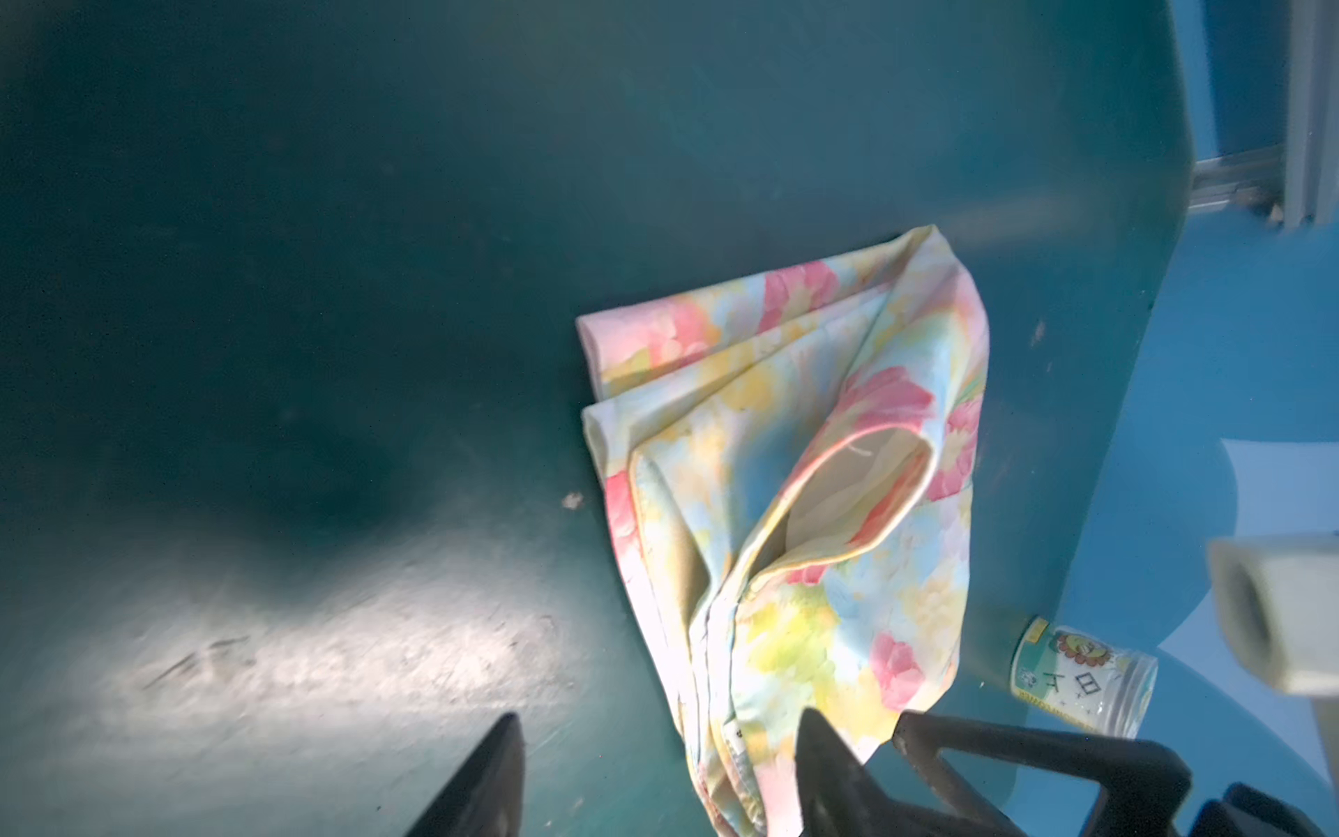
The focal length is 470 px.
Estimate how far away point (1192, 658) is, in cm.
46.3
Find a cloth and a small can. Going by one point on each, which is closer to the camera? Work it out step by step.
Cloth: at (778, 423), depth ≈ 17.6 cm
Small can: at (1081, 678), depth ≈ 41.5 cm
Comparison: 17.6 < 41.5
Closer: cloth
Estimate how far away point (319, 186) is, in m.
0.101
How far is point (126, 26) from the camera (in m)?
0.082
